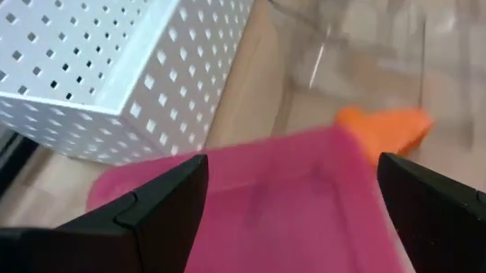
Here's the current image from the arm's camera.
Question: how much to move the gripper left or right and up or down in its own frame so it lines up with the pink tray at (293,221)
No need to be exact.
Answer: Right by 1 centimetre, down by 11 centimetres.

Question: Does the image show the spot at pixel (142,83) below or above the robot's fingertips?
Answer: In the image, the spot at pixel (142,83) is above the robot's fingertips.

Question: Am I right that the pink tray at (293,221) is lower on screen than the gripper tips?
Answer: Yes.

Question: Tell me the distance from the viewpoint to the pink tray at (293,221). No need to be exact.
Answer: 24 centimetres.

